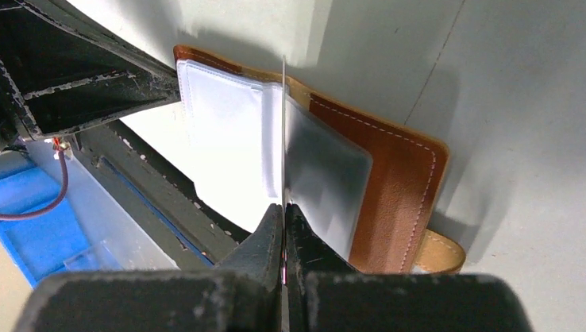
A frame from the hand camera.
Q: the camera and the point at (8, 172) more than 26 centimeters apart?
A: yes
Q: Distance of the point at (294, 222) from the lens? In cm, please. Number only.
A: 11.5
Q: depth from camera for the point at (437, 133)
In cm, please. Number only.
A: 12.0
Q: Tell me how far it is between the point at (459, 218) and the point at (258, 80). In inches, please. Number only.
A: 4.1
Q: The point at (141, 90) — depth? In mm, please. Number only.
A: 189
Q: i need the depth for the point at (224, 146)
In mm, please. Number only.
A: 193
